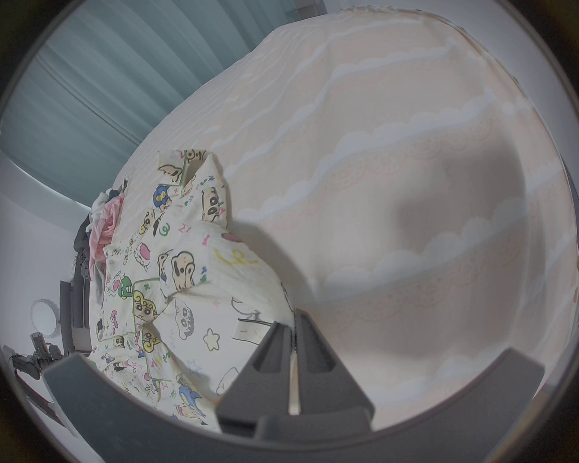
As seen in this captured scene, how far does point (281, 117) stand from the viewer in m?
0.150

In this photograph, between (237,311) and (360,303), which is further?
(237,311)

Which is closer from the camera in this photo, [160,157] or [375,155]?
[375,155]

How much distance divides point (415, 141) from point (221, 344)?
21.1cm

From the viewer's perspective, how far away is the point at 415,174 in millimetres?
74

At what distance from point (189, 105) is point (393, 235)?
0.858 m

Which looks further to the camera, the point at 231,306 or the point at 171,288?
the point at 171,288

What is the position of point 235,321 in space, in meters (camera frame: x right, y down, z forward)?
(-0.042, 0.071, 0.109)

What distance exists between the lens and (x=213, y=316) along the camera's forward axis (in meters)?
0.118

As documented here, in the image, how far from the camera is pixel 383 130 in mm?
83

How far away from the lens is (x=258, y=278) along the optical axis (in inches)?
3.65

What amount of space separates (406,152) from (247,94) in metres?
0.297

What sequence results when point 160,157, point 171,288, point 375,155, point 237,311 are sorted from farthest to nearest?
1. point 160,157
2. point 171,288
3. point 237,311
4. point 375,155

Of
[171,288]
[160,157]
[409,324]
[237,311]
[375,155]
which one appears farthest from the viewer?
[160,157]

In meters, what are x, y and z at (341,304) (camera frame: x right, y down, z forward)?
(0.031, 0.043, 0.084)

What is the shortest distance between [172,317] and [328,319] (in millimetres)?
177

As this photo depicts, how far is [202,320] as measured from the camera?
4.83 inches

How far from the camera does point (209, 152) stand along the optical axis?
21.7cm

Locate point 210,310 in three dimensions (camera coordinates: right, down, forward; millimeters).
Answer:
(-69, 69, 120)

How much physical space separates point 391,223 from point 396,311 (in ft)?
0.163

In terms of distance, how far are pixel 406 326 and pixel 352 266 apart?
0.048 metres

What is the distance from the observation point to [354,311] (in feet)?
0.262

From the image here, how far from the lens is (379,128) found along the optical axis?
85mm
